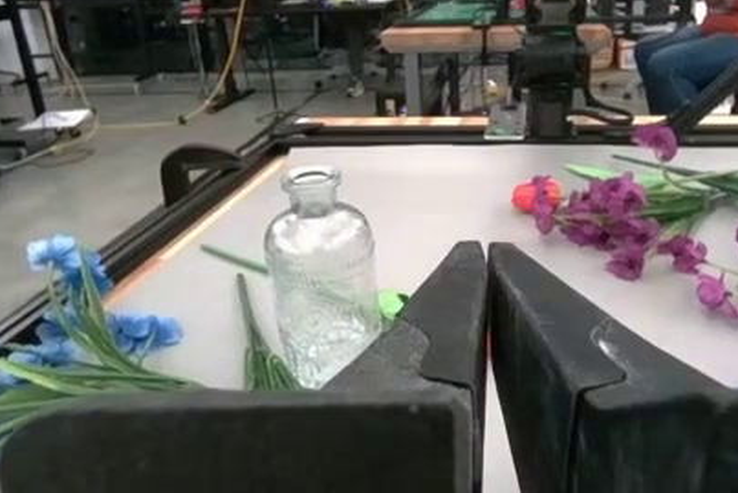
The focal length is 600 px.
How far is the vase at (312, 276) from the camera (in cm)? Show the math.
Actual size ≈ 6.0 cm
Edge pixels: (273, 280), (374, 271)
Size in the image = √((374 − 273)² + (280 − 271)²) = 101 px
Distance = focal length × actual size ÷ size in the image = 600 × 6.0 ÷ 101 = 35.6 cm
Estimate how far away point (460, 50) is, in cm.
211.0
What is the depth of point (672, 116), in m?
0.76
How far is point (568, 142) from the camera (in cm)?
76.6
